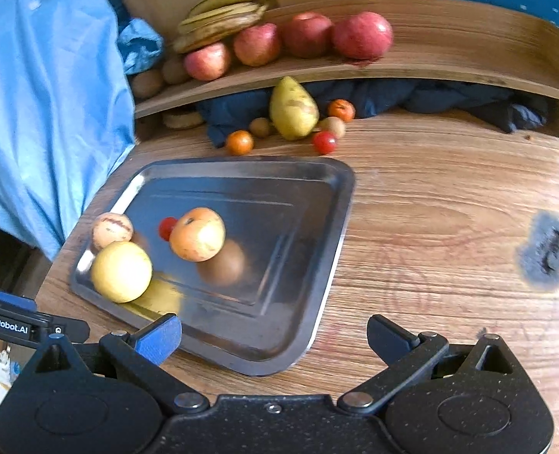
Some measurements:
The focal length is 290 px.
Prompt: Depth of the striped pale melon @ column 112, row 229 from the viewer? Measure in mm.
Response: 274 millimeters

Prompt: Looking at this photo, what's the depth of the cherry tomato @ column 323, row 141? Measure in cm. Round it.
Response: 28 centimeters

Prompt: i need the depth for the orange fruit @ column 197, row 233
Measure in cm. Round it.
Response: 22 centimeters

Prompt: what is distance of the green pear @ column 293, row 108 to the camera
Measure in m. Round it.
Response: 0.29 meters

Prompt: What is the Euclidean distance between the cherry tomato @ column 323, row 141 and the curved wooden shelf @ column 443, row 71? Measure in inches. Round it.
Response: 6 inches

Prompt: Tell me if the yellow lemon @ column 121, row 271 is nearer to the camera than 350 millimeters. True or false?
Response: True

